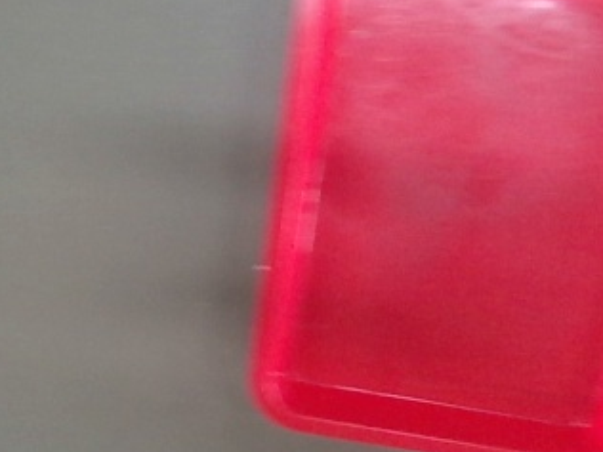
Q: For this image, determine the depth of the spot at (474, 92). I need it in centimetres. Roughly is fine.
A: Approximately 47 cm.
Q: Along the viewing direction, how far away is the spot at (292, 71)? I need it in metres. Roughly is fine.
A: Looks like 0.45 m.
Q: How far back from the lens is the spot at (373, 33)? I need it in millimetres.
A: 466 mm, roughly.
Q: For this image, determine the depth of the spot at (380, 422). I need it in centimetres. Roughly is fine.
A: Somewhere near 51 cm.
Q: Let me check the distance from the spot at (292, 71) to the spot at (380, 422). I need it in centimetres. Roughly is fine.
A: approx 24 cm
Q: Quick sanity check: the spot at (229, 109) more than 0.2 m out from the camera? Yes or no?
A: yes
